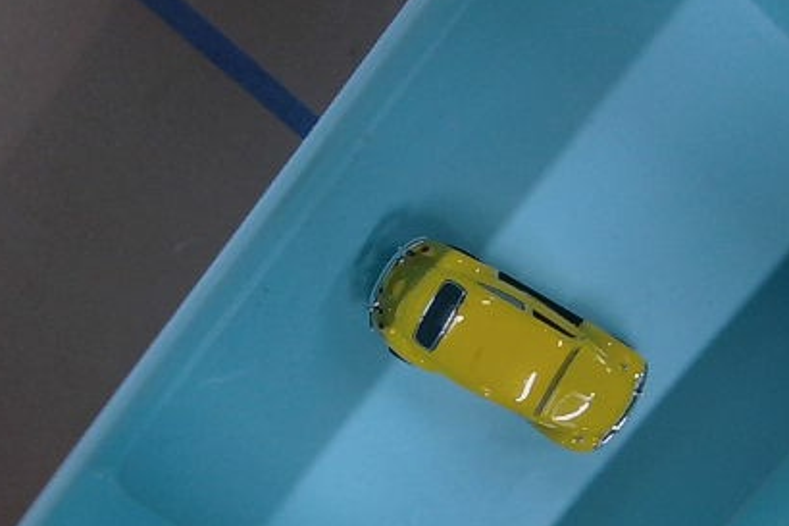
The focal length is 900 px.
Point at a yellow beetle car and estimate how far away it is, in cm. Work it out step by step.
Pixel: (451, 315)
Endpoints: (380, 277), (630, 410)
Apparent span = √((630 - 380)² + (410 - 277)²) = 283 px
Actual span ≈ 10.6 cm
Depth = focal length × actual span / apparent span = 900 × 10.6 / 283 = 33.7 cm
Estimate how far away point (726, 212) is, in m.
0.35
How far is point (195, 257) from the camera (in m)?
0.34
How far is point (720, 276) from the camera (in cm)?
35.9
